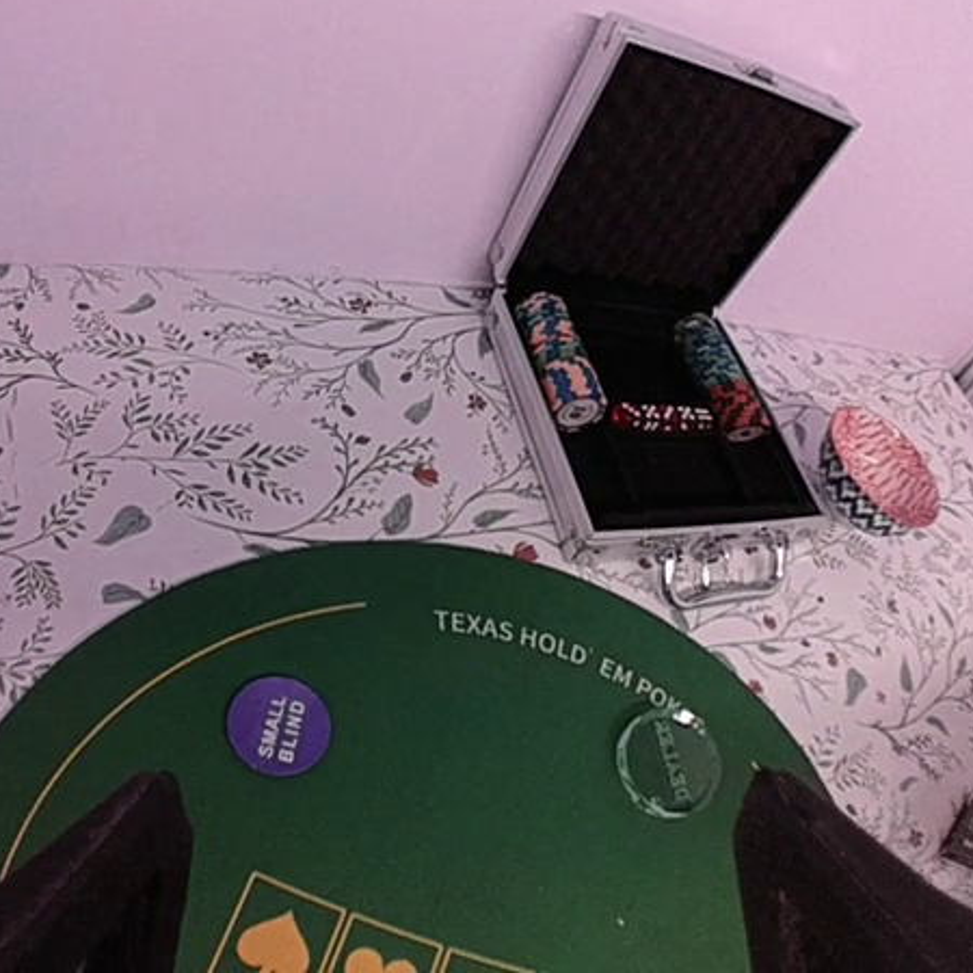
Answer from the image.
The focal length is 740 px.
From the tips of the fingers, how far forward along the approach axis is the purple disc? 16.5 cm
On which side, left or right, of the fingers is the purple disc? left
